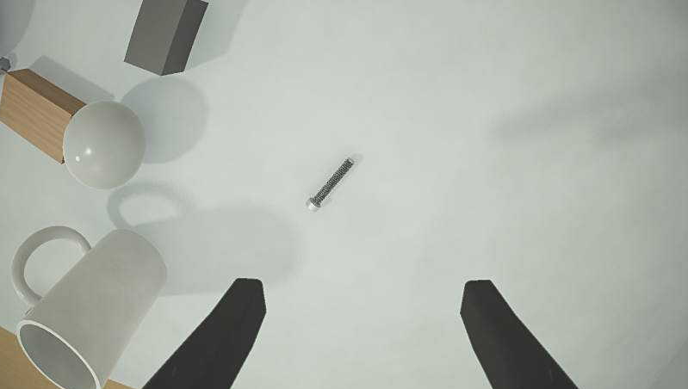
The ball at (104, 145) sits 173 millimeters from the camera.
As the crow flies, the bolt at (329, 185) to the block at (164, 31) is 135 millimeters.
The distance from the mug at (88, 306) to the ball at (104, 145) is 96 millimeters.
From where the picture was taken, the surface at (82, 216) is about 246 millimeters away.
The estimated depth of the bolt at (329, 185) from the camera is 228 millimeters.
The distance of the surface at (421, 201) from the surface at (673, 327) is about 406 millimeters.
